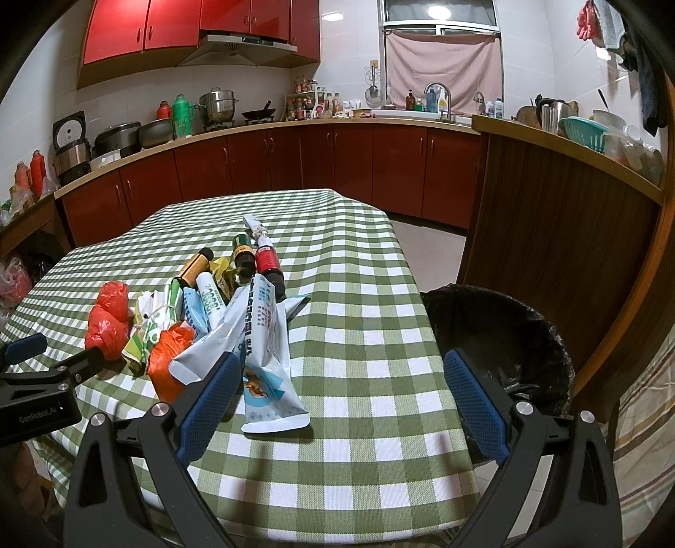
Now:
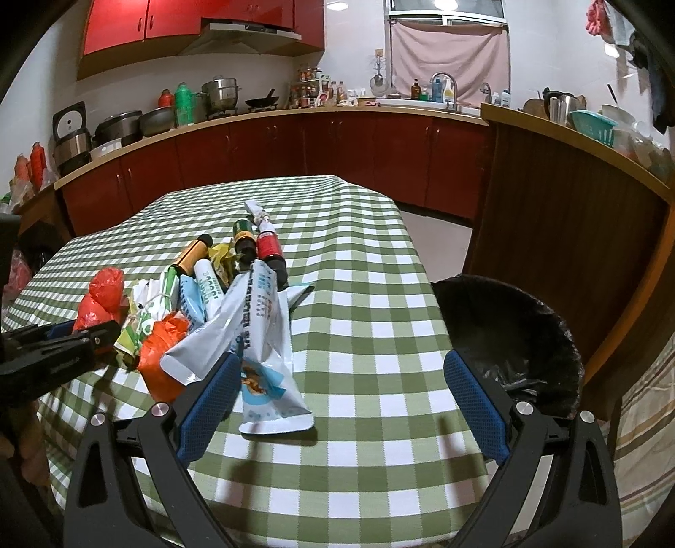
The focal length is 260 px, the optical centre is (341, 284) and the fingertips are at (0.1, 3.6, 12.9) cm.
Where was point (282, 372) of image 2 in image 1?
[281, 376]
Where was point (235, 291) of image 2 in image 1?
[236, 303]
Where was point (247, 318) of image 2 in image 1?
[248, 327]
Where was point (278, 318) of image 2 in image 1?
[277, 327]
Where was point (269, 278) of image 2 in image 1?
[268, 290]
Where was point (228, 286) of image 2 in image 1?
[229, 298]
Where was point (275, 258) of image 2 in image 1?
[273, 271]
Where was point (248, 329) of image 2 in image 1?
[250, 338]
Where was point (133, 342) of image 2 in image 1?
[140, 350]
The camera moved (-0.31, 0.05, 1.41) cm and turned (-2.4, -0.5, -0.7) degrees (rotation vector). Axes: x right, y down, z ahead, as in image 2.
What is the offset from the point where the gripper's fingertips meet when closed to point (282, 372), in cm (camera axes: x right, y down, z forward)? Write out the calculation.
Same point in image 1: (281, 376)
Lens distortion: small
Without the rotation = (281, 376) rotated by (2.4, 0.5, 0.7) degrees = (283, 363)
Shift in y = 363 − 372 = -9 px, too small to triangulate
Depth by eye ≈ 12.5 cm
Right of the camera ≈ -3.0 cm
Down from the camera ≈ 4.5 cm
Offset = (right, down, depth) − fingertips = (-3.0, 4.5, 12.5) − (0.1, 3.6, 12.9) = (-3.1, 0.9, -0.4) cm
Between the fingers? maybe
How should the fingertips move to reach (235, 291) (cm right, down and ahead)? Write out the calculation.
Same point in image 1: (236, 303)
Lens distortion: small
Without the rotation = (236, 303) rotated by (2.4, 0.5, 0.7) degrees = (239, 291)
Shift in x = 239 − 235 = 4 px, too small to triangulate
Depth by eye ≈ 16.2 cm
Right of the camera ≈ -7.0 cm
Down from the camera ≈ 0.5 cm
Offset = (right, down, depth) − fingertips = (-7.0, 0.5, 16.2) − (0.1, 3.6, 12.9) = (-7.1, -3.1, 3.3) cm
Between the fingers? no
